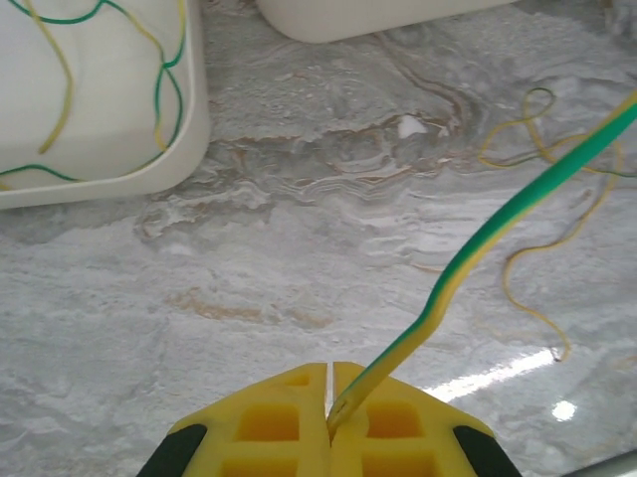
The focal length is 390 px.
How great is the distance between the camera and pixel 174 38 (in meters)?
0.295

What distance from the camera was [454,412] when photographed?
2.64 inches

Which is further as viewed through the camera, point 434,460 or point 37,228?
point 37,228

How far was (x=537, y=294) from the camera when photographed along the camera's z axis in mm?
303

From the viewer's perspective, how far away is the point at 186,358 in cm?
28.9

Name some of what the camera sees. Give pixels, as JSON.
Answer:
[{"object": "thin yellow cable", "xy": [528, 199]}, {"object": "green-and-yellow striped cable", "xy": [478, 248]}]

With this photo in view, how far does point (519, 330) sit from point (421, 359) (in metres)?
0.080

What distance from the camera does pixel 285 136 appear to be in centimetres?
30.2

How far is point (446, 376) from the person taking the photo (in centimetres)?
29.6

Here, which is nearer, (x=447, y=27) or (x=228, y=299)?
(x=228, y=299)

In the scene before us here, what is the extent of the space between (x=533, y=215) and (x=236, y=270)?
9.30 inches

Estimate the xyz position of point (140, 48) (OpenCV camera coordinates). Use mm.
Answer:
(-139, -146, 295)

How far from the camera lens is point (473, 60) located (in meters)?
0.312

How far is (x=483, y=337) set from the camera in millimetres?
299

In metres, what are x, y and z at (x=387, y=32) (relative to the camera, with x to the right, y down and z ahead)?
(0.052, -0.166, 0.311)

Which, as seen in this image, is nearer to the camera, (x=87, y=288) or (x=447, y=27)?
(x=87, y=288)

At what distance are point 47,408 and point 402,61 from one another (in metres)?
0.377

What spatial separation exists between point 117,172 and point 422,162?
23.4cm
